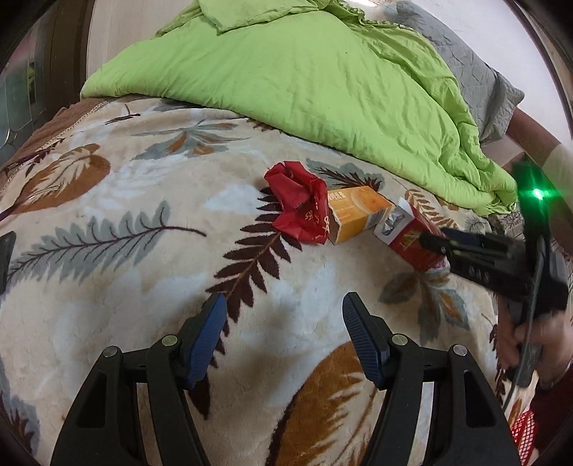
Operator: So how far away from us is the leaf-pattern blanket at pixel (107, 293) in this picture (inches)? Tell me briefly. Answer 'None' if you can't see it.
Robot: 5in.
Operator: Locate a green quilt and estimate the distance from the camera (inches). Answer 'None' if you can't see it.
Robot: (322, 90), 14in
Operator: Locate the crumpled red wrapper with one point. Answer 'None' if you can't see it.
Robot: (300, 204)
